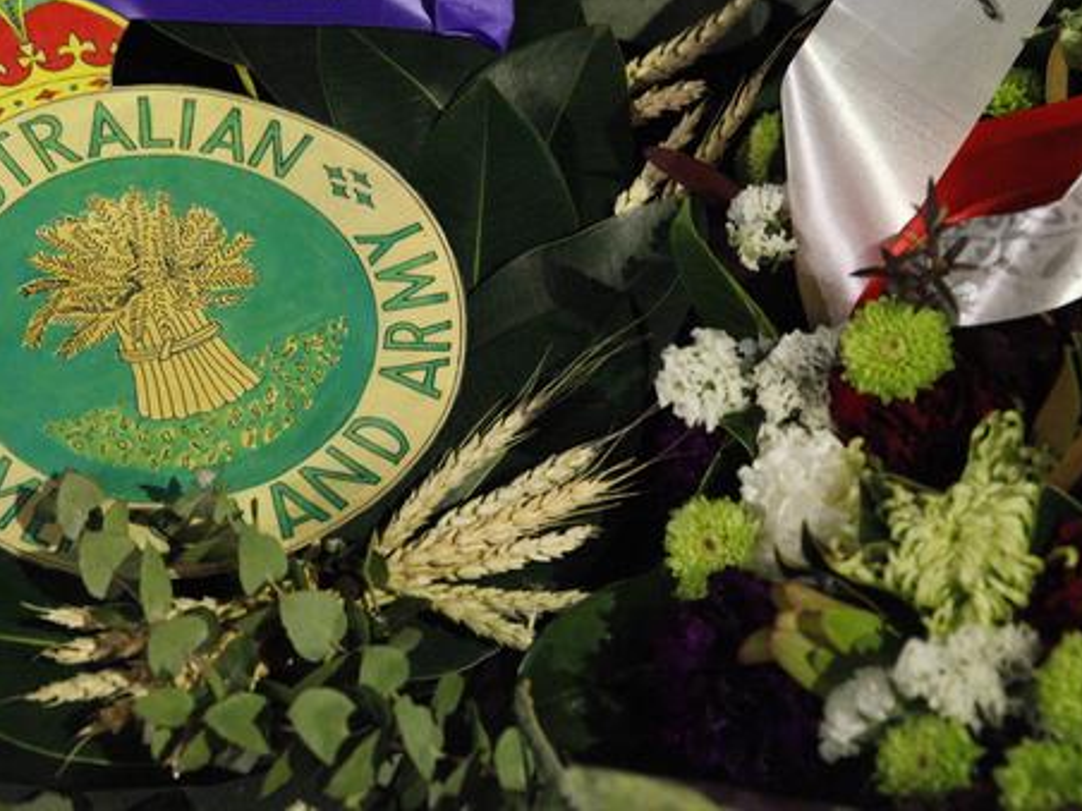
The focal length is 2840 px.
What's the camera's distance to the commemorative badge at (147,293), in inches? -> That's 41.8 inches.
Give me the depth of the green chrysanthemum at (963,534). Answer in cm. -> 88.6 centimetres or so.
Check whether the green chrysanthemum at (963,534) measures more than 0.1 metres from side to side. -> No.
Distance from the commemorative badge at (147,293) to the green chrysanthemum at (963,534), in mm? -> Looks like 328 millimetres.
